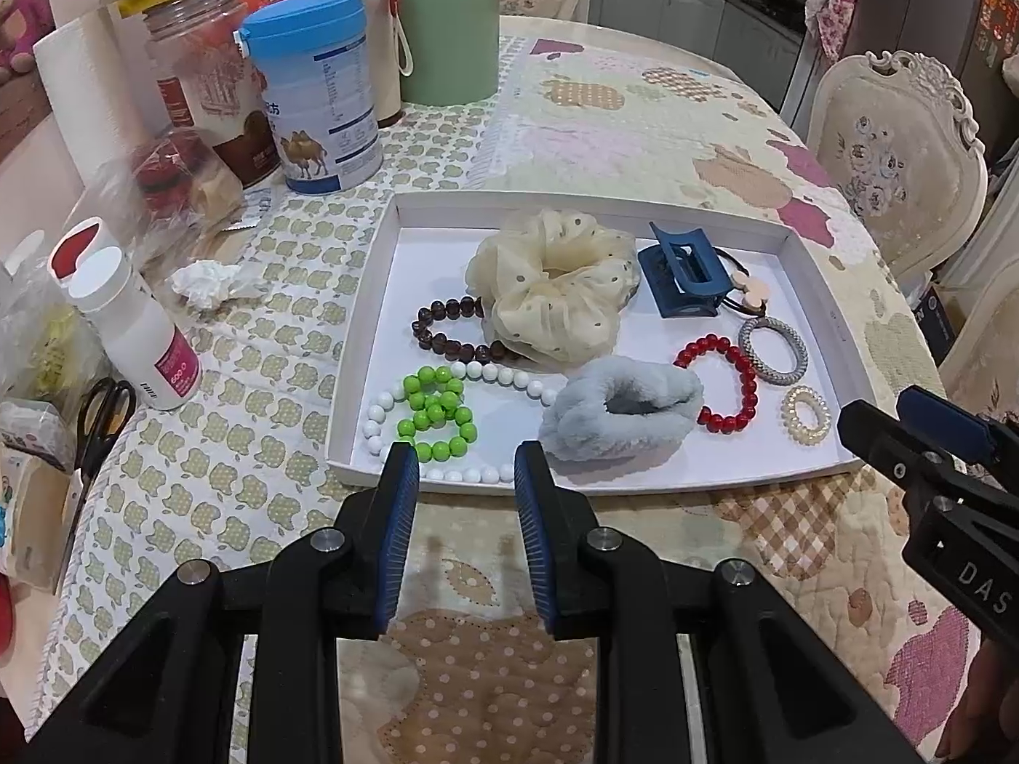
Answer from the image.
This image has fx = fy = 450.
- Quick one: depth of the white tray at <425, 240>? Reply in plain English.
- Maybe 329 mm.
- Can I get the width of the cream scrunchie at <554, 277>? Reply in plain English.
- I'd estimate 92 mm.
- Which of the cream scrunchie at <554, 277> and the pale blue fluffy scrunchie at <606, 395> is at the front, depth-wise? Reply in plain English.
- The pale blue fluffy scrunchie, it seems.
- What depth does the camera see the pink label at <178, 366> at? Reply in plain English.
- The pink label at <178, 366> sits about 237 mm away.
